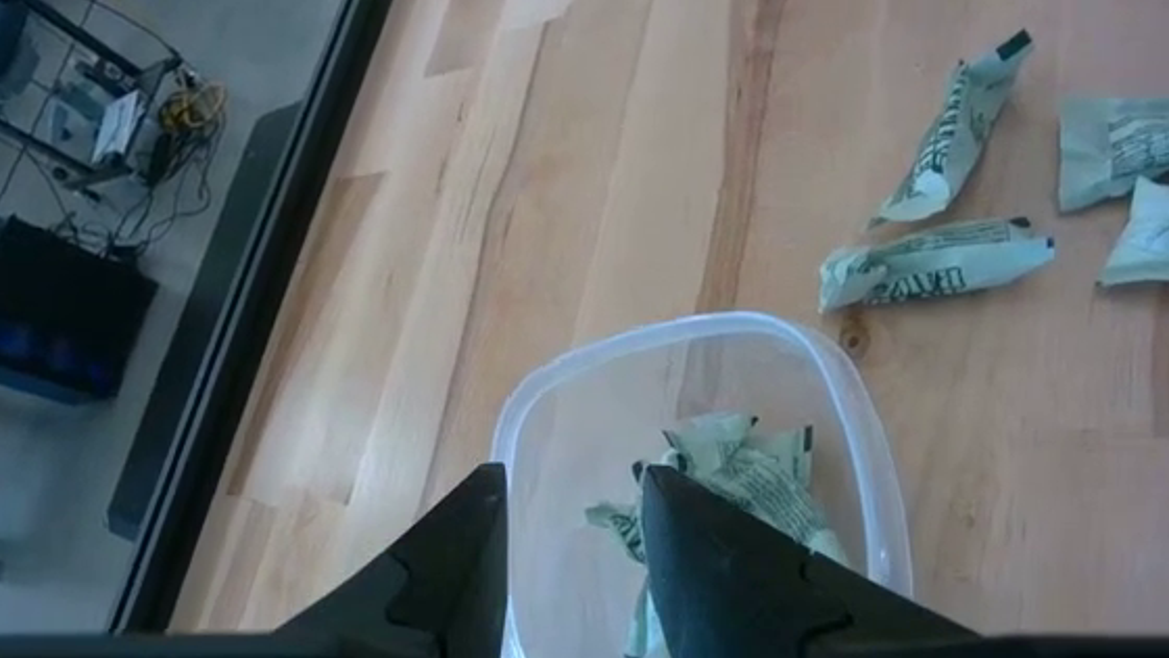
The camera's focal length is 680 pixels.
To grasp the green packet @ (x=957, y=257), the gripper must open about 1.7cm.
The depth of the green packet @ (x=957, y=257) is 16.7cm.
